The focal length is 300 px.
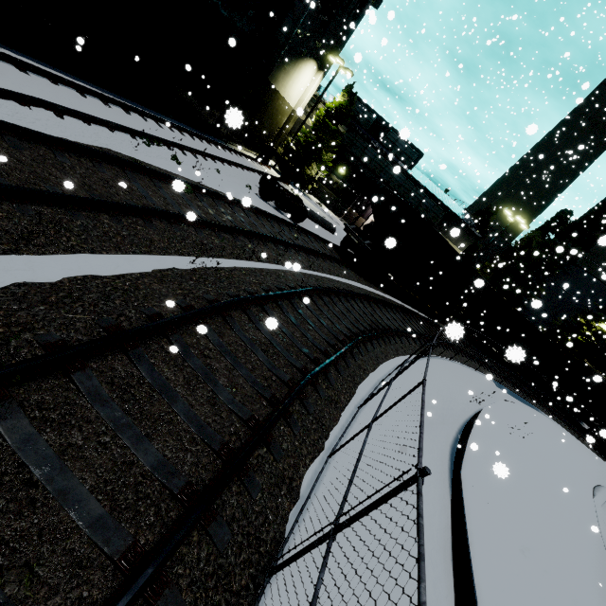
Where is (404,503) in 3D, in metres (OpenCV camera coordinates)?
(1.79, 3.52, 5.33)

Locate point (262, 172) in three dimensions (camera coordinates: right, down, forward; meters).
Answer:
(-2.76, -8.94, 20.81)

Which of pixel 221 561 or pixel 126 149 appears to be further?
pixel 126 149

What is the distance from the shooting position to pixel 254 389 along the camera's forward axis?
4.84 meters

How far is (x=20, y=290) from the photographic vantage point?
3.66m

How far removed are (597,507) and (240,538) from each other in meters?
17.0

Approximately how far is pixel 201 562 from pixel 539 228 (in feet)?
163

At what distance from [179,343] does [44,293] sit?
1.74m

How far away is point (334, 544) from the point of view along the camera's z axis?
152 inches

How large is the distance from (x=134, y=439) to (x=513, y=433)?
15131mm

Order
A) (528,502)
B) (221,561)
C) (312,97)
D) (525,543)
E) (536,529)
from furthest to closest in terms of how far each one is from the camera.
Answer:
(312,97), (528,502), (536,529), (525,543), (221,561)

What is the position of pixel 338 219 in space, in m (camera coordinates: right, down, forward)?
(3.80, -8.96, 32.41)

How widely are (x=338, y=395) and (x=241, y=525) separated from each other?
3547 millimetres

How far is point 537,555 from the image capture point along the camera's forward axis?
21.7 ft

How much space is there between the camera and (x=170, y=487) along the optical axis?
2988mm

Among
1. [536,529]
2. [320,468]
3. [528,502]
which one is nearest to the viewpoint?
[320,468]

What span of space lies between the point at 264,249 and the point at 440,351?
450 inches

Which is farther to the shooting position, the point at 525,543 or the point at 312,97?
the point at 312,97

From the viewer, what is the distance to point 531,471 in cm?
1070

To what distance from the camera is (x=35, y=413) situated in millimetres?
2777

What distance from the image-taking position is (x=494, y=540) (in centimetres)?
598

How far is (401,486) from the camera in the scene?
7.87 ft

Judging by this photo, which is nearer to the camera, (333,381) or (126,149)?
(333,381)
